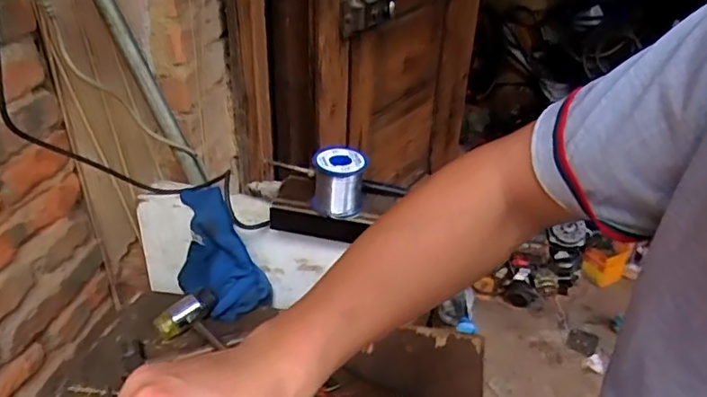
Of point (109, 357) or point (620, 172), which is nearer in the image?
point (620, 172)

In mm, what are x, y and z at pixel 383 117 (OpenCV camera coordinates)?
(57, -154, 1058)

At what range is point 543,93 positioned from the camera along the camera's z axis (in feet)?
6.16

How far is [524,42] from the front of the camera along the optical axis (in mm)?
1772

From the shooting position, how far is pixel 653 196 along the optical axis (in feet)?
1.05

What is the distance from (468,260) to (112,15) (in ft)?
1.66

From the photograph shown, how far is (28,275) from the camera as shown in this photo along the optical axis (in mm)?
759

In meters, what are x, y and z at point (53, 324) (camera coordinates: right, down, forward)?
(-0.443, 0.186, 0.824)

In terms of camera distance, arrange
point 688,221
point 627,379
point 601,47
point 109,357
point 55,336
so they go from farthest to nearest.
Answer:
point 601,47 → point 55,336 → point 109,357 → point 627,379 → point 688,221

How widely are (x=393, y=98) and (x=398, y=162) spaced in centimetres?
16.5

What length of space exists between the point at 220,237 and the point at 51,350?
0.36 metres

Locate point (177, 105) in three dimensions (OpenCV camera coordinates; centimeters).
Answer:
(-24.1, -12.8, 76.6)

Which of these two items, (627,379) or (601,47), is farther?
(601,47)

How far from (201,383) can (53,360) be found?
67.9cm

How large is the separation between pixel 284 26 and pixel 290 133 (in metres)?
0.19

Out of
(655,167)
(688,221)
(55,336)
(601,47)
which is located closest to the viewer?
(688,221)

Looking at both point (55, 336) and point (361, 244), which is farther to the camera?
point (55, 336)

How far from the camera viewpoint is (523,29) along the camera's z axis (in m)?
1.75

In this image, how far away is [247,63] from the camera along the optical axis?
87.3 cm

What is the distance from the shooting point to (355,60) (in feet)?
2.92

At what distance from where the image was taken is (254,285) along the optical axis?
0.72 metres

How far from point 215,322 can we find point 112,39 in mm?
364

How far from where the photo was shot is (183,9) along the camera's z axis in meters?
0.70
